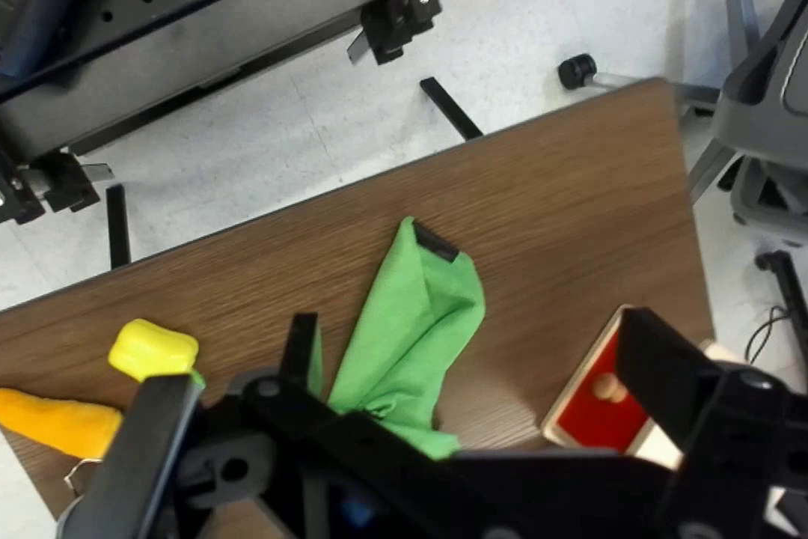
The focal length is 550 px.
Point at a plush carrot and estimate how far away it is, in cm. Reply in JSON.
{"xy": [74, 425], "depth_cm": 41.2}
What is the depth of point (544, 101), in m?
1.127
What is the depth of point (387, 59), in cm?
40.6
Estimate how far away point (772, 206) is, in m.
0.816
